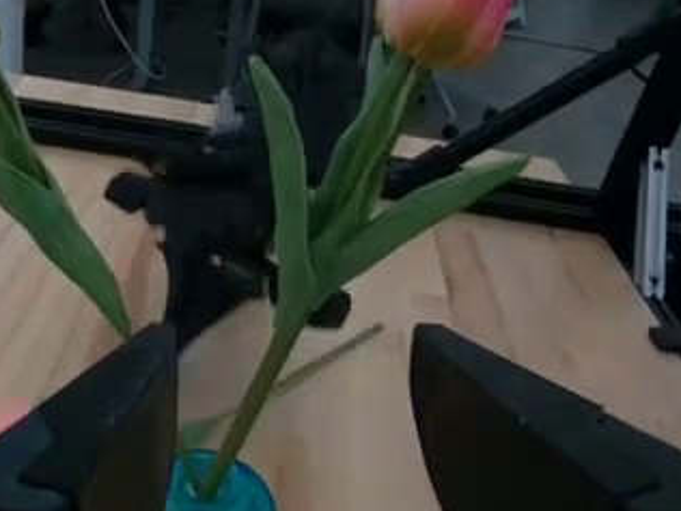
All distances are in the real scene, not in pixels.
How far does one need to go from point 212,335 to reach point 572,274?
1.237ft

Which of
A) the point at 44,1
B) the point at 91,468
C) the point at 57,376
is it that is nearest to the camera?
the point at 91,468

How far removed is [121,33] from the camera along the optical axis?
9.899 ft

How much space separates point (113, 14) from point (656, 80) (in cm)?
286.7

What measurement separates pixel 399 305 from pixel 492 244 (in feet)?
0.555

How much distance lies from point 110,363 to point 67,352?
432 millimetres

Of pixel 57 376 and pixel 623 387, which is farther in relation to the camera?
pixel 623 387

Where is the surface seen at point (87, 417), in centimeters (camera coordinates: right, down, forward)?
(-2.6, 1.7, 7.0)

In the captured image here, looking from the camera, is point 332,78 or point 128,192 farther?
point 128,192

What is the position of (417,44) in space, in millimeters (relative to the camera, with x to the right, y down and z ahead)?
(23, -66, 221)

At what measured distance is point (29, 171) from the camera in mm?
224

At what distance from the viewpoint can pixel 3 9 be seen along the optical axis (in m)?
2.305

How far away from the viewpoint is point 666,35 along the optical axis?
27.52 inches

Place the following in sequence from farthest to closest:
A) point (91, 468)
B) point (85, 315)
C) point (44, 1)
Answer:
point (44, 1), point (85, 315), point (91, 468)

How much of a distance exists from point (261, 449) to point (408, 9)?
317 mm

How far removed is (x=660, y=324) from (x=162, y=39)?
10.061 feet

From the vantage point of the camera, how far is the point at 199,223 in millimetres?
400

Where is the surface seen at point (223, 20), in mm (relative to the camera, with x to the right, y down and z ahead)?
(-618, -1228, 3571)

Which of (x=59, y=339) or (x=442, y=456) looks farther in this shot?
(x=59, y=339)

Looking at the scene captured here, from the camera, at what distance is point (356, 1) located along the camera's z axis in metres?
0.450

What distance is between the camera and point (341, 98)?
1.274 ft

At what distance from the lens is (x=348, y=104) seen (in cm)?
38.8

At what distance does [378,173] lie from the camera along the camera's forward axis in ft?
0.854
